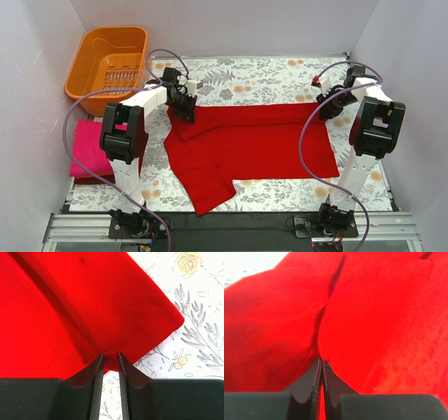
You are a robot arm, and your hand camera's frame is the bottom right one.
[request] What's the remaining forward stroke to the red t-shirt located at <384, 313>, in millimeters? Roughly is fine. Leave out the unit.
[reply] 45
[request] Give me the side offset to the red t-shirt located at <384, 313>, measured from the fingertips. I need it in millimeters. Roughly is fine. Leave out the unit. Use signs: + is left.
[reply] -60
